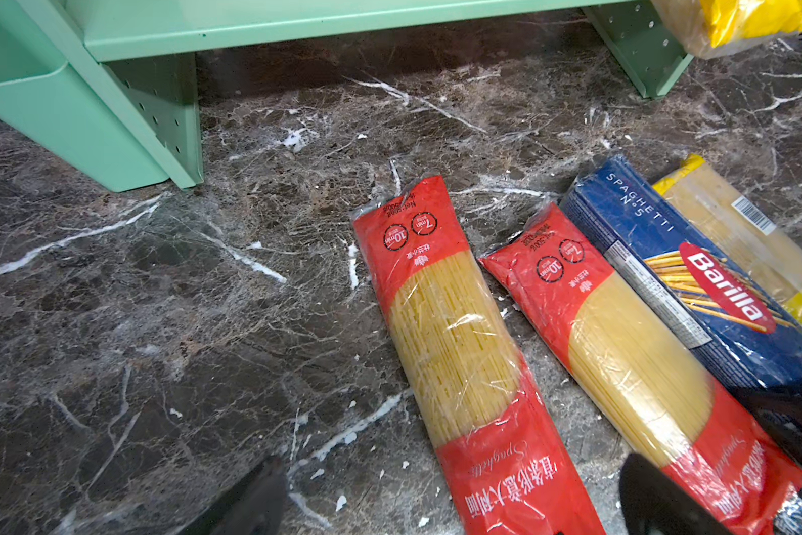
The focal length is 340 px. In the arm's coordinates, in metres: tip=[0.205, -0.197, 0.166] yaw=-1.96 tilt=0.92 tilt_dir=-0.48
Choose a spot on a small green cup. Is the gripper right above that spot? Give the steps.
Small green cup: at (53, 116)
Spot straight below the gripper: (420, 463)
Error right in the image ≈ -0.244 m
Error up in the image ≈ 0.187 m
Image right, in the arm's axes = (cos(yaw), sin(yaw)) = (cos(-1.96), sin(-1.96)) = (-0.379, -0.925)
Image up, in the arm's axes = (-sin(yaw), cos(yaw)) = (0.925, -0.379)
Move = error right · image right + error up · image up = -0.244 · (-0.379, -0.925) + 0.187 · (0.925, -0.379) = (0.265, 0.155) m
Goal = tip + move = (0.205, -0.197) + (0.265, 0.155) = (0.470, -0.042) m
Distance to move = √(0.265² + 0.155²) = 0.307 m
Lined up (within 0.02 m)? 0.307 ≥ 0.02, so no
